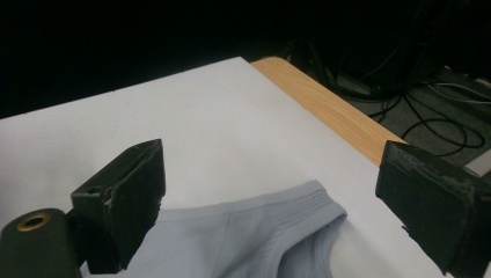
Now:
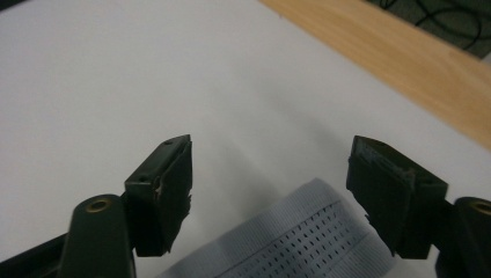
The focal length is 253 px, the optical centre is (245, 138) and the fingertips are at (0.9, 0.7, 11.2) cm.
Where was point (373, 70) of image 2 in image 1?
[353, 145]
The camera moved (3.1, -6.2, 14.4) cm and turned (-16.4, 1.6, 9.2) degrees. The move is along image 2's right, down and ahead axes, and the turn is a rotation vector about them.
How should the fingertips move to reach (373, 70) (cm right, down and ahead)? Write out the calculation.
In image 1: (353, 145)
Lens distortion: small
Without the rotation = (353, 145) rotated by (16.4, -1.6, -9.2) degrees = (343, 54)
Shift in x = 343 − 373 = -30 px
Pixels from centre = 343 − 245 = 98 px
Depth = (focal length × move right − pixels from centre × move ahead) / shift = (253 × 3.1 − 98 × 14.4) / (-30) = (784.3 − 1411.2) / (-30) = -626.9 / (-30) = 20.9 cm
Right of the camera ≈ 10.7 cm
Down from the camera ≈ -5.7 cm
From the fingertips = (right, down, depth) − fingertips = (10.7, -5.7, 20.9) − (0.9, 0.7, 11.2) = (9.8, -6.4, 9.7) cm
Between the fingers? no
